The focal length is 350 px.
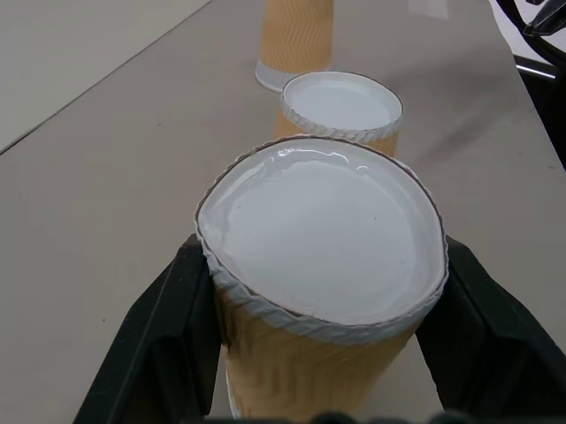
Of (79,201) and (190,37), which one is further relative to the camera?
(190,37)

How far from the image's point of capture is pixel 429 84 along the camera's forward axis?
0.337 m

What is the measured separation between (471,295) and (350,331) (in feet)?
0.082

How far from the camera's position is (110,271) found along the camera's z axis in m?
0.174

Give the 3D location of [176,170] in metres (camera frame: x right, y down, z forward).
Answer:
(-0.069, -0.027, 0.229)

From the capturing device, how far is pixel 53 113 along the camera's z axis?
0.885 ft

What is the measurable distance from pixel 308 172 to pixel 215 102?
0.226m

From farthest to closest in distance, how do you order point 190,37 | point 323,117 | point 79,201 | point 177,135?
point 190,37 > point 177,135 > point 79,201 > point 323,117

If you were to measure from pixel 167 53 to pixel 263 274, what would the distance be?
0.354 m

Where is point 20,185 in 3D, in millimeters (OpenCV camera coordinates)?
(-160, -16, 213)

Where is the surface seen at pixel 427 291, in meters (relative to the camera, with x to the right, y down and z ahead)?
(0.028, 0.015, 0.067)

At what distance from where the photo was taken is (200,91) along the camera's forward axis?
0.302m

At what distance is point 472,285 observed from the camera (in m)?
0.067

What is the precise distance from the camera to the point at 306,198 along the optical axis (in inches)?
3.27

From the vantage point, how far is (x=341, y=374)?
6.8cm

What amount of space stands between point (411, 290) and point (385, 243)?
1.2cm

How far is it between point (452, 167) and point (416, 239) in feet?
0.655

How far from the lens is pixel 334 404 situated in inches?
3.05

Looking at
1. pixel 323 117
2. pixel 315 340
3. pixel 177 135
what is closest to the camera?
pixel 315 340

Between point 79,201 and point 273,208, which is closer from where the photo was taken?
point 273,208

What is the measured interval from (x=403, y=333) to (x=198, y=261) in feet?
0.143

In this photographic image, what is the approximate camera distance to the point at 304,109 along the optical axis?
15.0 centimetres

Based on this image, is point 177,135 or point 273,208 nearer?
point 273,208
